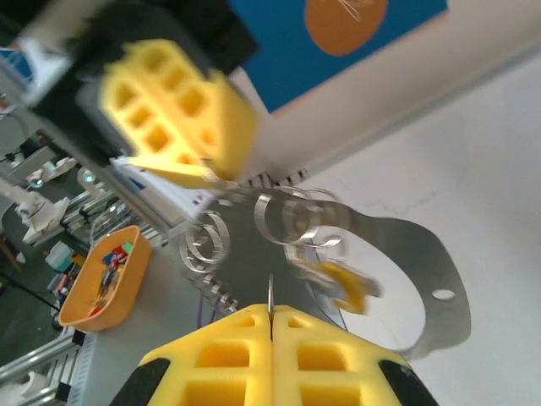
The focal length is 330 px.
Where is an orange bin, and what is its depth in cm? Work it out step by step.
Location: (81, 299)
Edges: (85, 329), (137, 227)
Size in the image = √((137 - 85)² + (329 - 227)²) = 114 px
Actual size ≈ 24.8 cm
Depth = focal length · actual size / size in the image = 330 · 24.8 / 114 = 71.8 cm
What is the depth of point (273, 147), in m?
0.78
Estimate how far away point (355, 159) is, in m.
0.70
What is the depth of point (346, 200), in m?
0.63
